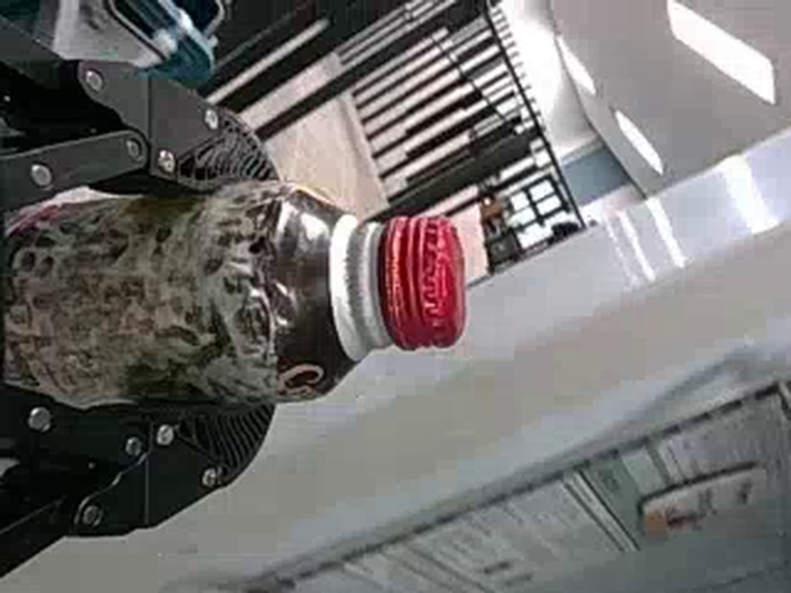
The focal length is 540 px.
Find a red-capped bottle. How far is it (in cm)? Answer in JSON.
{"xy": [221, 297], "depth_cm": 12.3}
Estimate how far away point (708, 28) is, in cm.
329.1
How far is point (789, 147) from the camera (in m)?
0.186
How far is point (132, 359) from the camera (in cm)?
13.2
